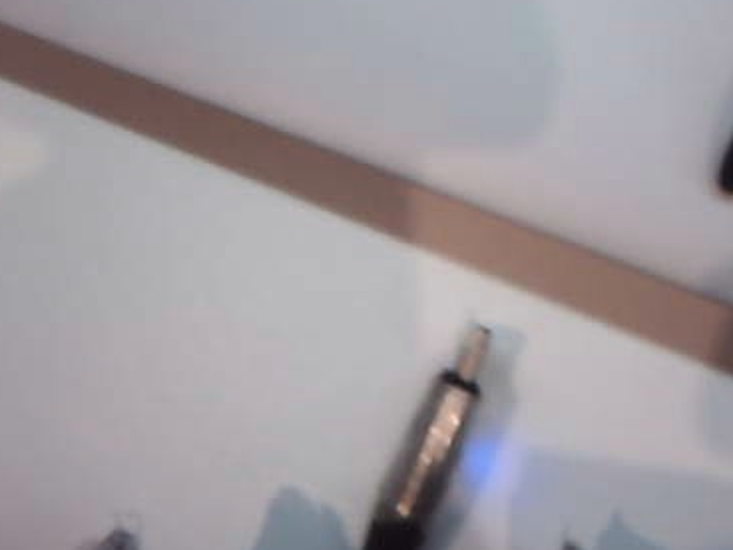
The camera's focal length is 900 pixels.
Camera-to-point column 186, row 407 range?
about 13.0cm
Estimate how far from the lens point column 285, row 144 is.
about 13.0cm
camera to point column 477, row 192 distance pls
about 11.1cm
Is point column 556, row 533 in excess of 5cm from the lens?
yes
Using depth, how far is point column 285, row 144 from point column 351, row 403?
about 3.8cm
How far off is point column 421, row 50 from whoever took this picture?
about 11.5cm
